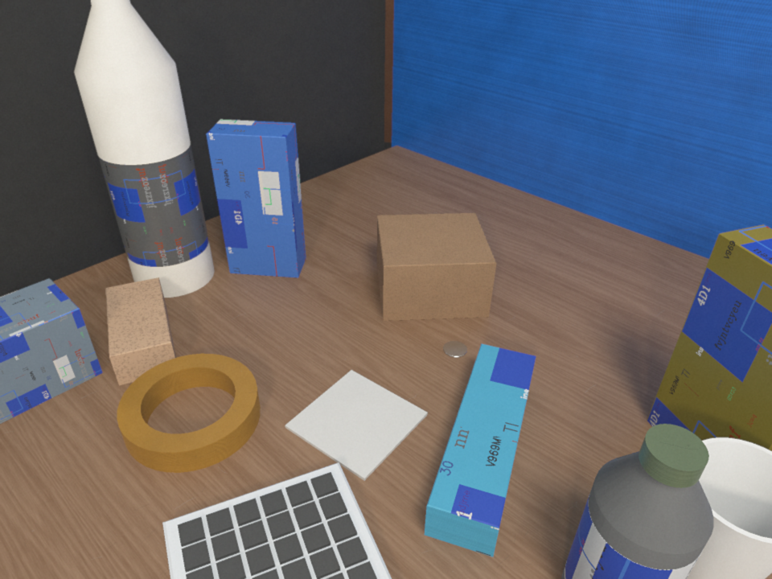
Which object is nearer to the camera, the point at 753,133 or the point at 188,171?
the point at 188,171

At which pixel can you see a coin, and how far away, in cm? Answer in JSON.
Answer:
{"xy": [454, 349], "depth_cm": 57.8}

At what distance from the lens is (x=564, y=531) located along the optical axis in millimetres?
421

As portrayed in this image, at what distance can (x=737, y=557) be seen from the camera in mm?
337

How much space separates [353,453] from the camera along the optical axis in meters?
0.472

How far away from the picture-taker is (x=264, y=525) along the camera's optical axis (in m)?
0.407

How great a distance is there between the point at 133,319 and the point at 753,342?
1.669 feet

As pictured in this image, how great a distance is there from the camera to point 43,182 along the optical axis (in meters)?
0.664

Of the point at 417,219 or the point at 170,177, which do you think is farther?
the point at 417,219

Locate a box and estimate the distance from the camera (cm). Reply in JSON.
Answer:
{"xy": [259, 196], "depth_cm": 62.3}

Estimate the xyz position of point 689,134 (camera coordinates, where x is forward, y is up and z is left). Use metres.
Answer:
(0.679, 0.178, -0.350)

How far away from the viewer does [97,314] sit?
2.036 ft

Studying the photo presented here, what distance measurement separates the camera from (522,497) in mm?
444

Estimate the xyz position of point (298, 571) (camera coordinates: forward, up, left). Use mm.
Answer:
(378, -180, 56)

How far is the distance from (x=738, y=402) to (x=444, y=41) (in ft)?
2.123

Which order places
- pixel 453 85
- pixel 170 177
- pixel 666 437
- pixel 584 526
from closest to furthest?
pixel 666 437, pixel 584 526, pixel 170 177, pixel 453 85

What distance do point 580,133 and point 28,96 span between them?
648 mm

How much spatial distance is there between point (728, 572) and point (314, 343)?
1.243ft

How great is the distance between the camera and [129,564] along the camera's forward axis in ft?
1.306
